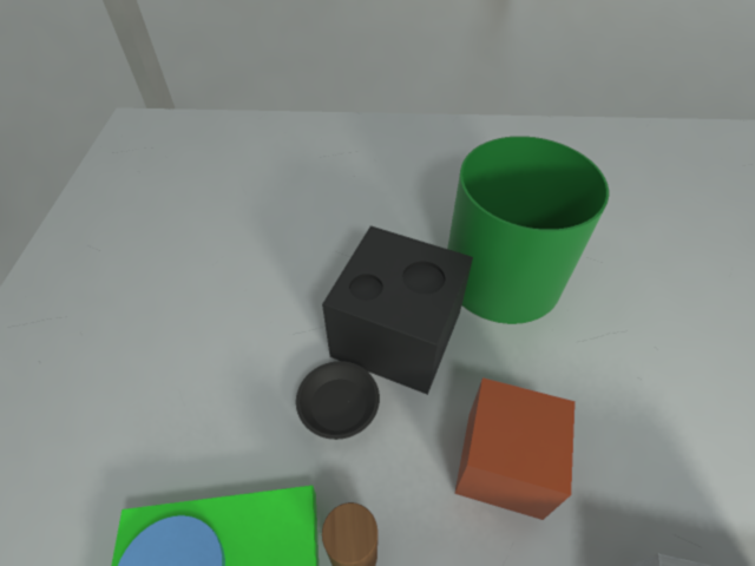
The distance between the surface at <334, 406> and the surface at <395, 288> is 8.5 centimeters.
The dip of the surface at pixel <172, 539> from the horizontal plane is 0°.
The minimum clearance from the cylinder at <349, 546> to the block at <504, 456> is 5.2 centimeters.
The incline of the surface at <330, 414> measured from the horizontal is 0°.
